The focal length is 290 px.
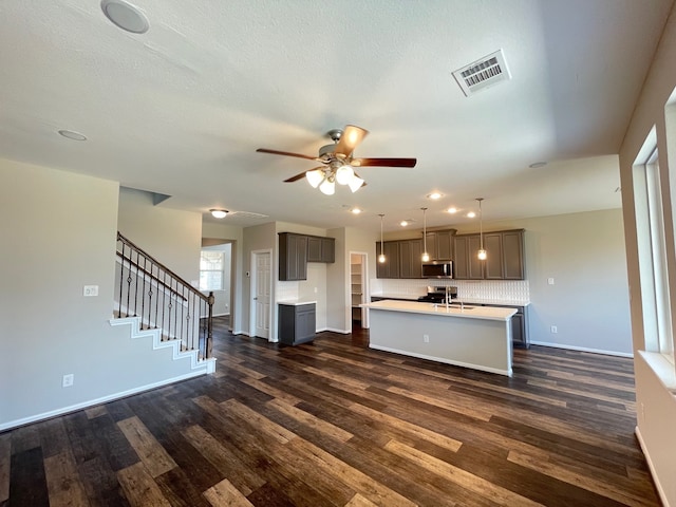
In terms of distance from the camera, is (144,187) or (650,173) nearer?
(650,173)

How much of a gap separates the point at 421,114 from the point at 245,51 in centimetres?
125

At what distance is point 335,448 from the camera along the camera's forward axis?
2543mm

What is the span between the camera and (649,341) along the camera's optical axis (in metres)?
2.22

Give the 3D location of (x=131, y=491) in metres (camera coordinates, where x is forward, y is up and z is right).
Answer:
(2.07, -1.73, -1.50)

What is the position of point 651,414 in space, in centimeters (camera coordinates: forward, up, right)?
(211, -119, 232)

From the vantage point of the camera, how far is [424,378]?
413 centimetres

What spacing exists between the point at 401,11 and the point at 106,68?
1.65 metres

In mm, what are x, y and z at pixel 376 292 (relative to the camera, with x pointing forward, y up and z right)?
(8094, -1094, 1094)

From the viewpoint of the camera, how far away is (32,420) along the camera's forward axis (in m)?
3.00

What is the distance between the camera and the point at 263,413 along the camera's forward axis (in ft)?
10.3

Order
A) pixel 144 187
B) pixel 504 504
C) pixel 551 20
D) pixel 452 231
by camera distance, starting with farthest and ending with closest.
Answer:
pixel 452 231 → pixel 144 187 → pixel 504 504 → pixel 551 20

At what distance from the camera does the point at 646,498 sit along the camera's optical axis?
1961 millimetres

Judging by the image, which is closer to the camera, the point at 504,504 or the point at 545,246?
the point at 504,504

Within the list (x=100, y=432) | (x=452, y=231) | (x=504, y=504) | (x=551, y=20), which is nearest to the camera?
(x=551, y=20)

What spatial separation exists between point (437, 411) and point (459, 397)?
0.50 meters

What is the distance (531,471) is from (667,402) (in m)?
1.07

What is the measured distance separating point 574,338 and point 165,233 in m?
7.96

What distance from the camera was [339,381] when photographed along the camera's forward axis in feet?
13.2

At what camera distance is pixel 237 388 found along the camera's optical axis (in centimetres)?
383

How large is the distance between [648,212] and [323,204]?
148 inches

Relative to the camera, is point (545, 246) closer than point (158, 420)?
No

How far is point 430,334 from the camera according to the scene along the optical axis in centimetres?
500
